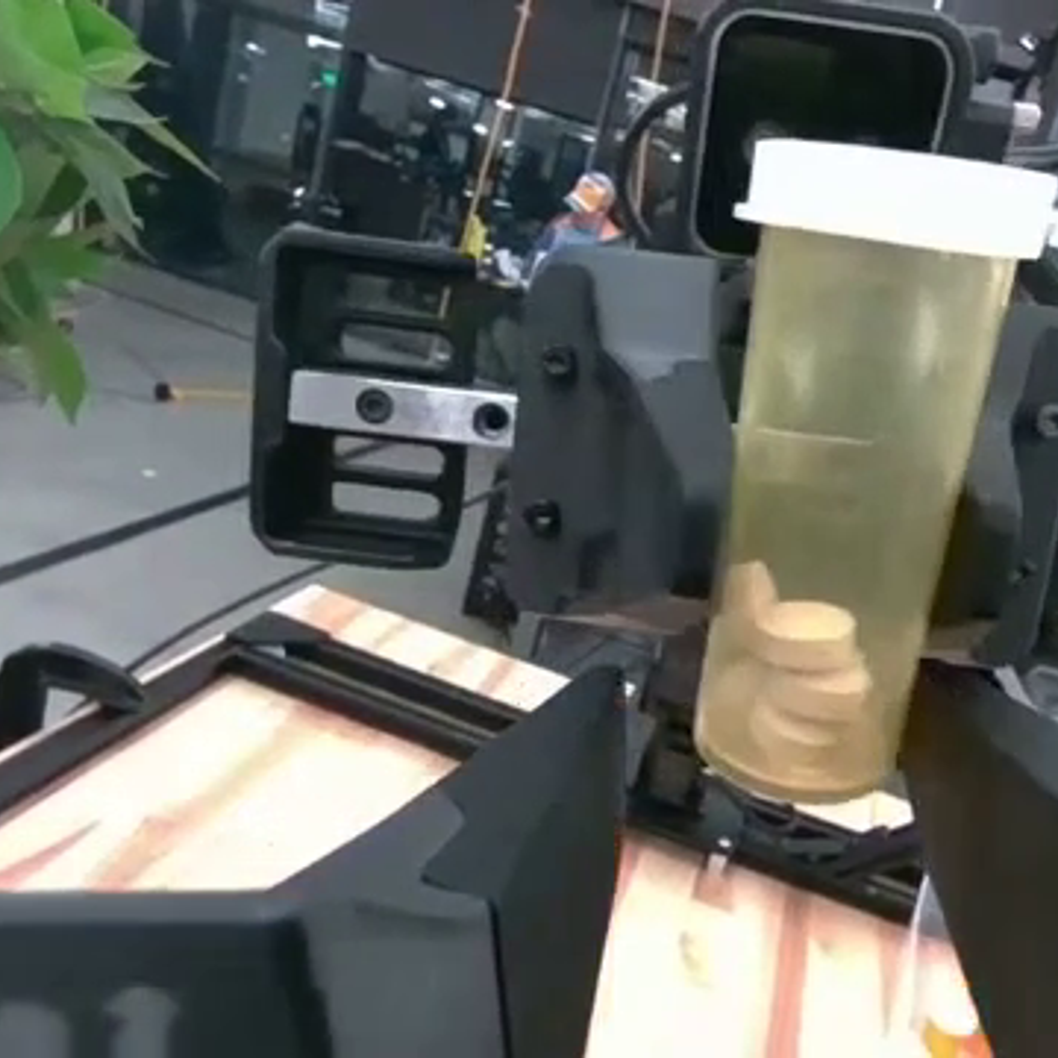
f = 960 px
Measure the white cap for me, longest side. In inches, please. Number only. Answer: 1.0
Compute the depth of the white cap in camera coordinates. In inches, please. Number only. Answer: 3.1
